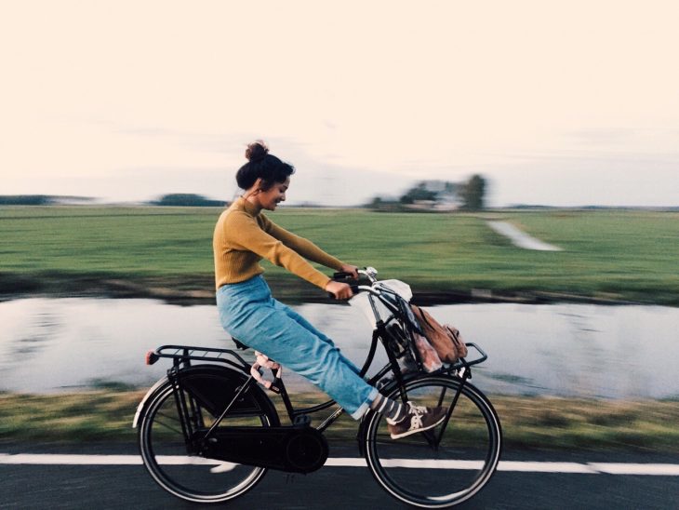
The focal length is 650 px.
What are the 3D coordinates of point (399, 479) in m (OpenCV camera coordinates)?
(0.29, 1.08, 3.10)

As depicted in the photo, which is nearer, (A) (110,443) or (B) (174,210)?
(A) (110,443)

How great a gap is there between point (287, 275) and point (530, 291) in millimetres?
3911

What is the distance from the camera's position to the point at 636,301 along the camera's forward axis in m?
9.70

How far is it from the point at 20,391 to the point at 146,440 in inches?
94.5

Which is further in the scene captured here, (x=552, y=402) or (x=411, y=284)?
(x=411, y=284)

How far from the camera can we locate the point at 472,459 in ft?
10.6

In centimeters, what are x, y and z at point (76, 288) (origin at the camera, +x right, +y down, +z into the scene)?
(-436, 56, 1073)

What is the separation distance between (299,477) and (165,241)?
44.3 ft

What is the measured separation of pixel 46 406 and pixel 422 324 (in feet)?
8.93

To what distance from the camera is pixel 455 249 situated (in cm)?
1474

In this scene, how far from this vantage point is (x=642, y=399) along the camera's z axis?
457 centimetres

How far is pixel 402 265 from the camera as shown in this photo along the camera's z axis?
1258cm

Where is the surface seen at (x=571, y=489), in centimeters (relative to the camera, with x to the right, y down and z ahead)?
(112, 113, 312)

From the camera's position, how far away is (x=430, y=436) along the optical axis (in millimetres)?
3145

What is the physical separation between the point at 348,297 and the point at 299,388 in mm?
2232

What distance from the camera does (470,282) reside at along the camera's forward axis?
412 inches

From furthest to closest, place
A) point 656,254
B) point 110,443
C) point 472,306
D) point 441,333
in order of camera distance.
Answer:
point 656,254 → point 472,306 → point 110,443 → point 441,333

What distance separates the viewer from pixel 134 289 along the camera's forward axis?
1053 centimetres

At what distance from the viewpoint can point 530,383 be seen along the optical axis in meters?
5.16

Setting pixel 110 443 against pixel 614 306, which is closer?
pixel 110 443

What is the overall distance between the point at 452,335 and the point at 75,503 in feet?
6.21

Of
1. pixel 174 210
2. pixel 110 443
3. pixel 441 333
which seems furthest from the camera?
pixel 174 210
